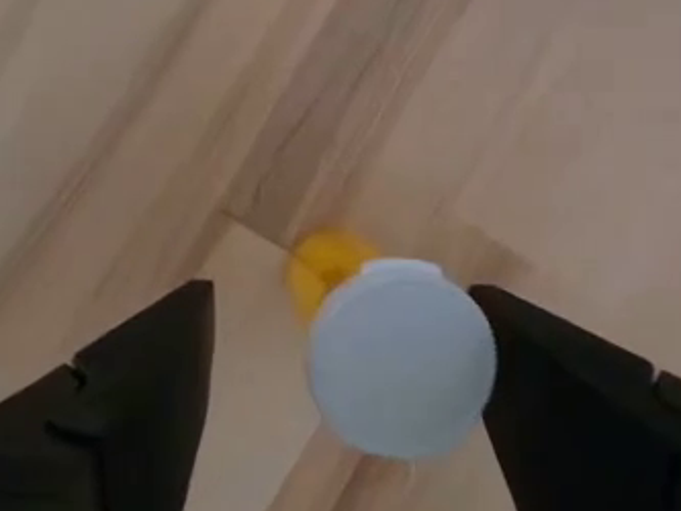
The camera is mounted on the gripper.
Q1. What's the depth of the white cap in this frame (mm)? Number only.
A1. 89

